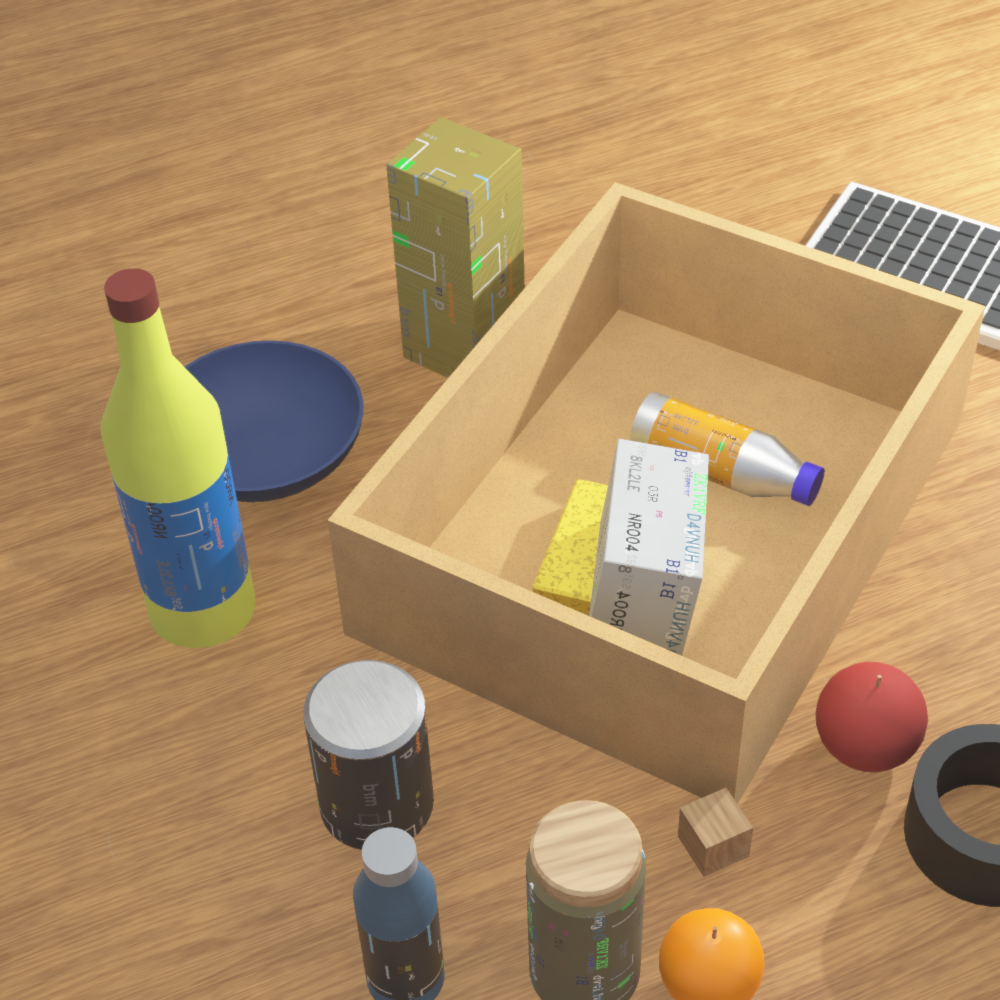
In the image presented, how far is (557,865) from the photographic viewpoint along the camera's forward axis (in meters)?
1.036

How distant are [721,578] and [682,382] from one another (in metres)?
0.201

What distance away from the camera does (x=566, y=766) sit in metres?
1.250

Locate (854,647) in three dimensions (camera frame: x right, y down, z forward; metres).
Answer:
(0.244, 0.102, 1.310)

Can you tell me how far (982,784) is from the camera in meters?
1.231

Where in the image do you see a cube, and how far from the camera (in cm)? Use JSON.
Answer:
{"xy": [715, 832], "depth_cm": 117.4}

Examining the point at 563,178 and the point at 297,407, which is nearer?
the point at 297,407

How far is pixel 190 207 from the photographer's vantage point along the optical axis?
1654 millimetres

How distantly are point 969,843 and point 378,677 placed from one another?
37.2cm

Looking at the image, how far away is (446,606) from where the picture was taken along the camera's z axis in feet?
4.056

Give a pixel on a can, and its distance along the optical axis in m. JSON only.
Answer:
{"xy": [369, 751], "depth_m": 1.130}

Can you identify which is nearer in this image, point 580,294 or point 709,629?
point 709,629

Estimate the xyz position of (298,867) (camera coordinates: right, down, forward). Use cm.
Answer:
(-12.8, 23.3, 120.4)

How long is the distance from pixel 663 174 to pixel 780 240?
27.3 cm

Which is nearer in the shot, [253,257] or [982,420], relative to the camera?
[982,420]

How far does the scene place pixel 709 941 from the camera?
3.599 ft

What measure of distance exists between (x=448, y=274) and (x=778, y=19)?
587mm

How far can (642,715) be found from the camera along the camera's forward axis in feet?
3.944

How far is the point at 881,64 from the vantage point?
1769 mm
